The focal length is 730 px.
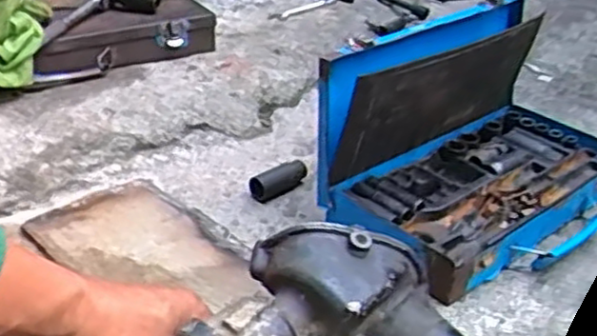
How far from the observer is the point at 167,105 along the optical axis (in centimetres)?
82.4

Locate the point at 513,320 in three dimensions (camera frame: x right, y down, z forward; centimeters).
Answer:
(18.1, 12.8, 61.3)

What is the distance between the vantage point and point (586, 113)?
100.0 centimetres

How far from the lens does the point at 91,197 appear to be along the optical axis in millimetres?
712

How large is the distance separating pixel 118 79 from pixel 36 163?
0.194 metres

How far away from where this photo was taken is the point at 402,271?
18.11 inches

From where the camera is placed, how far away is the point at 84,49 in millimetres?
886

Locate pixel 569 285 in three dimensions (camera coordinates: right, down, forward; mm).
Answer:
(248, 107, 663)

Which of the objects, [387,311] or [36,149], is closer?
[387,311]

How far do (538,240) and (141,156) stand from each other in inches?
16.40

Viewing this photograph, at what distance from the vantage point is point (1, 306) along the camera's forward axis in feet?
1.232

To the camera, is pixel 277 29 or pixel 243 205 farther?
pixel 277 29

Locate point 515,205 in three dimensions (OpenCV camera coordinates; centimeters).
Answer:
(21.7, 3.7, 72.7)

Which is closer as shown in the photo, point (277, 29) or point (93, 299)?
point (93, 299)

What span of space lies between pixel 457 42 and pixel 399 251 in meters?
0.313

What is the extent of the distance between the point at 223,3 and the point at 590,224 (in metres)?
0.731

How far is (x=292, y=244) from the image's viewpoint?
1.505ft

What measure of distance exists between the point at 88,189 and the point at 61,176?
0.029m

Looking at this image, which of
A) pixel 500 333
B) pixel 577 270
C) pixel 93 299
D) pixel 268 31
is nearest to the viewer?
pixel 93 299

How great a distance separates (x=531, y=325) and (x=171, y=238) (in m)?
0.320

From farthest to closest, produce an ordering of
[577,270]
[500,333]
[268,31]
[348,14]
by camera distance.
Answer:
[348,14]
[268,31]
[577,270]
[500,333]

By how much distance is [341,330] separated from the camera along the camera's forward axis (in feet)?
1.421

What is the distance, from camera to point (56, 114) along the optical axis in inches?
30.99
